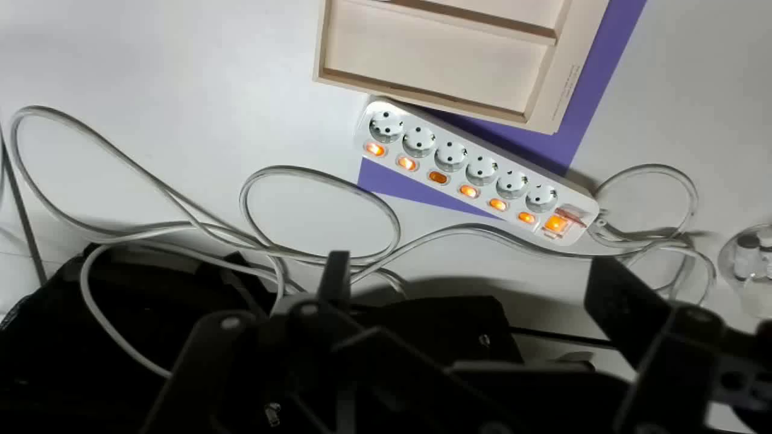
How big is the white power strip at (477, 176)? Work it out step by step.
Physical span ≈ 31.2 cm
Endpoints: (359, 120), (586, 228)
Apparent span = √((586 − 359)² + (228 − 120)²) = 251 px
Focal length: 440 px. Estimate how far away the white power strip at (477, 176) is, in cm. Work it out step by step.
Distance = focal length × physical span / apparent span = 440 × 31.2 / 251 = 54.7 cm
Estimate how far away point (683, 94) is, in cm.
51.4
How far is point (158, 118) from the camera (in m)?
0.56
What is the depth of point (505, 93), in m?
0.52
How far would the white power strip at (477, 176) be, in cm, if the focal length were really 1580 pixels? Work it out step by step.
Distance = focal length × physical span / apparent span = 1580 × 31.2 / 251 = 196.4 cm
